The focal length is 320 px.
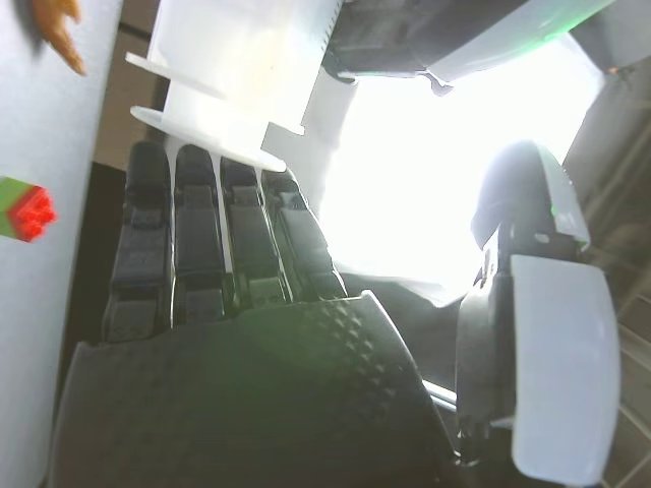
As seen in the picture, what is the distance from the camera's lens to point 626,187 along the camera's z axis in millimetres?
1928
